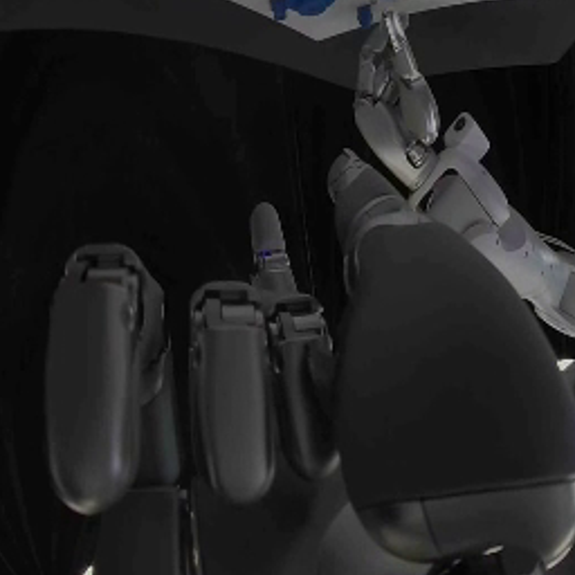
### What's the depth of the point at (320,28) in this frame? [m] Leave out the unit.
0.387

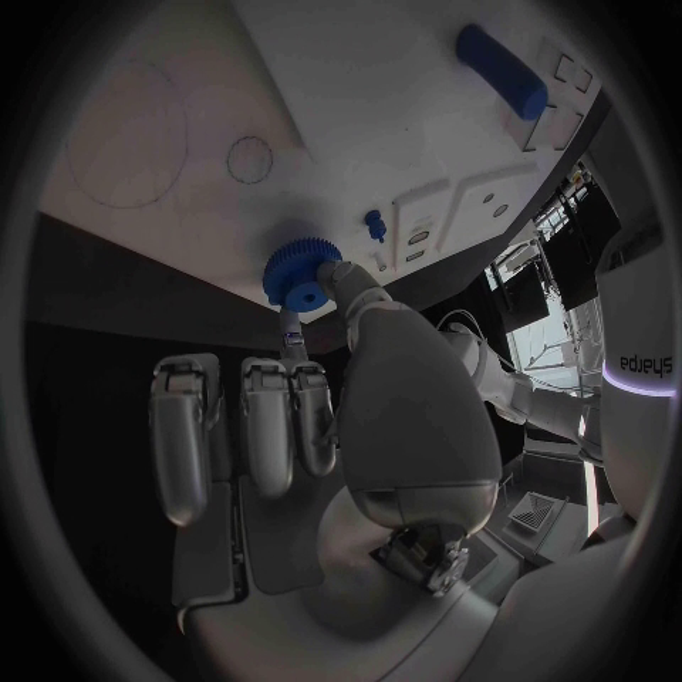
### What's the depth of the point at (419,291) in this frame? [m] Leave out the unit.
0.412

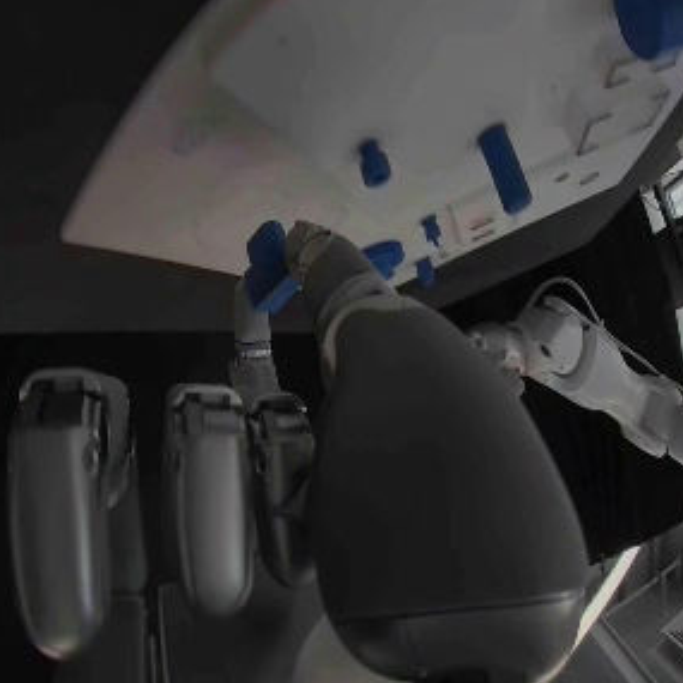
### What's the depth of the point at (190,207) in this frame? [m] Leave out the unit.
0.152

